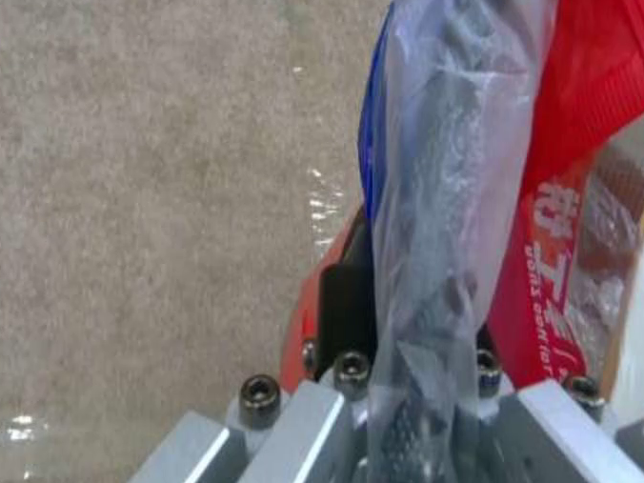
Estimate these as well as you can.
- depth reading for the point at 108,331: 415 mm.
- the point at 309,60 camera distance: 604 mm.
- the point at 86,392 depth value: 392 mm.
